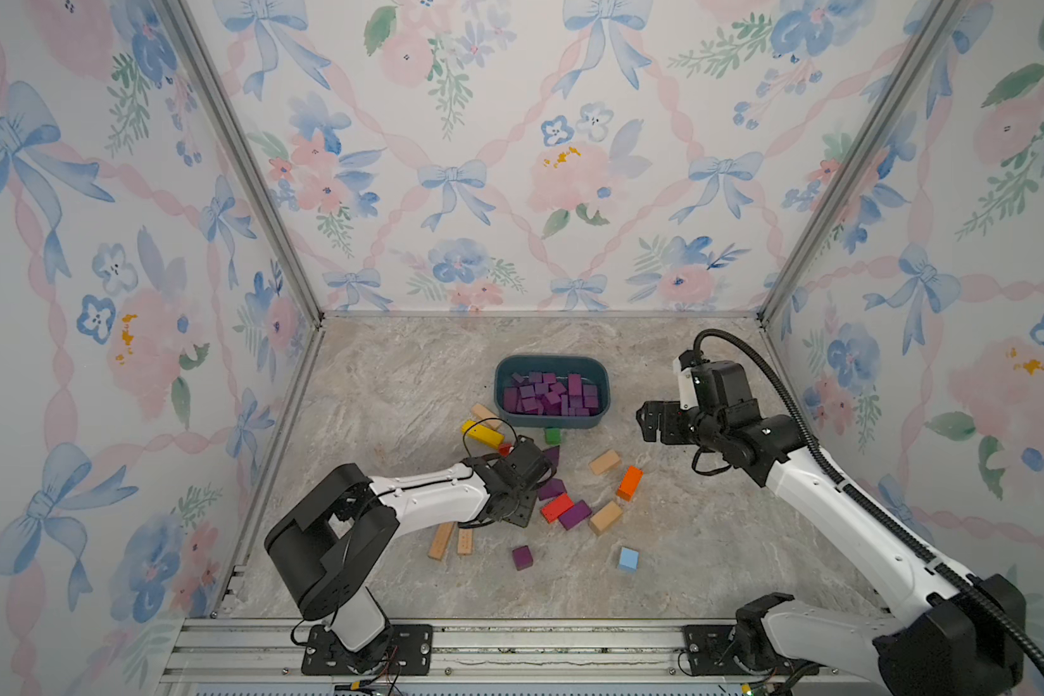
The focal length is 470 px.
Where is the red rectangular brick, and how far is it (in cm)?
(551, 511), 90.3 cm
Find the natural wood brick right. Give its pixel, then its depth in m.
(610, 460), 0.965 m
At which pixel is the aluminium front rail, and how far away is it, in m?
(483, 668), 0.745 m
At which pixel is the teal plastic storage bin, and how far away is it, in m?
(551, 391), 1.041 m
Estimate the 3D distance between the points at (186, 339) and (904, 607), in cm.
98.7
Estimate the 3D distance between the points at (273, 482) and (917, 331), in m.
1.22
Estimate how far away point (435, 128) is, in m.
0.90
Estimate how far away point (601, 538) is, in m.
0.88
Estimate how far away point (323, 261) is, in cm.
113.8
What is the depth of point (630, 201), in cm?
101.9
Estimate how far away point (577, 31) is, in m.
0.79
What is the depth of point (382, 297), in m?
1.23
